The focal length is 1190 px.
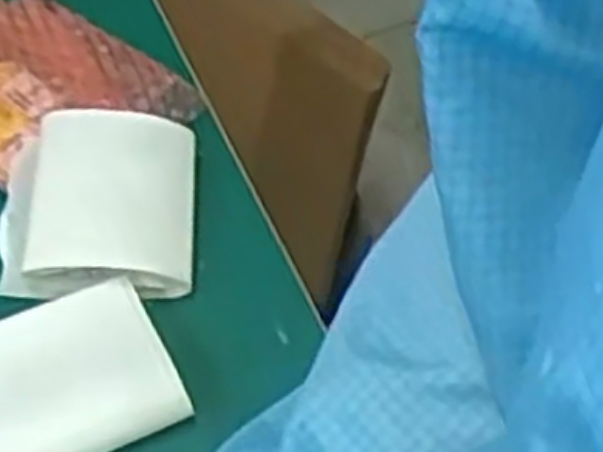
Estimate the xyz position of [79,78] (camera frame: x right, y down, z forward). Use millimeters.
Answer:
(-147, -98, 800)

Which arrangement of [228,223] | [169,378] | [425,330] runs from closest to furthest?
[425,330], [169,378], [228,223]

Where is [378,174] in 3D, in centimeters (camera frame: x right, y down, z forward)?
(11.3, -7.6, 175.7)

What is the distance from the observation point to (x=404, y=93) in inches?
64.75

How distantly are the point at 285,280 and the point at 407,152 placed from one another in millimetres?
1072

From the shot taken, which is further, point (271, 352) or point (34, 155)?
point (34, 155)

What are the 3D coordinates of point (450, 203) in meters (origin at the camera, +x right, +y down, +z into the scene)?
(0.043, -0.006, 0.341)

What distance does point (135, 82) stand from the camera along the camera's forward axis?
0.795m

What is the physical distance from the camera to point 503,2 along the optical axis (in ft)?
0.996

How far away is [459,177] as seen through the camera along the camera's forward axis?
33.9 cm

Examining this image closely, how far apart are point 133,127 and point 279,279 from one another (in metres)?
0.132

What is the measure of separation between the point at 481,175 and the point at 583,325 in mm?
108

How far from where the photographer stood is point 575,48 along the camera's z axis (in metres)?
0.312

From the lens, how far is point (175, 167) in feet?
2.401

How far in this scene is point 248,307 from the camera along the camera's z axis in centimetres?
69.3

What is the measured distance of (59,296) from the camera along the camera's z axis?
2.241ft

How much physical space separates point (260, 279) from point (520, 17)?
1.371ft

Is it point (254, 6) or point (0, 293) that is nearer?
point (0, 293)

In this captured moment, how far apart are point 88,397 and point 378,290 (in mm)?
271

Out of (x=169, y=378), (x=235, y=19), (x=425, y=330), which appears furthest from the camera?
(x=235, y=19)

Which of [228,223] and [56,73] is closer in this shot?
[228,223]

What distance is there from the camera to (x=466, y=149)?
1.104 ft

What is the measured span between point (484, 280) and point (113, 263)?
0.375m
